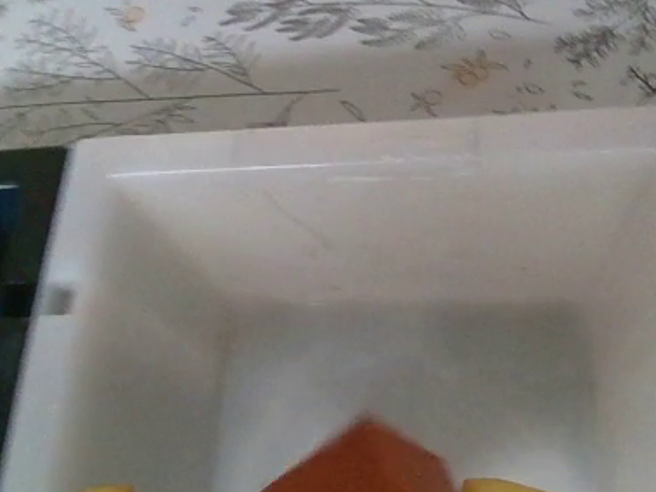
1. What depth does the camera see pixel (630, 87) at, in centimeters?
I'd say 20.5 centimeters.
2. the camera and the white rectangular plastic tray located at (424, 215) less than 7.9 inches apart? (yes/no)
Yes.
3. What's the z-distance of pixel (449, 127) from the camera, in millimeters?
I'd estimate 123 millimeters.
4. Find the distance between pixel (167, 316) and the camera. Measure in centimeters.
Maybe 15.3 centimeters.
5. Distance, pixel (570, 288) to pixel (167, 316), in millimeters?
Around 96 millimeters.
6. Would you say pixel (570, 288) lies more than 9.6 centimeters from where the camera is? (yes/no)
Yes.
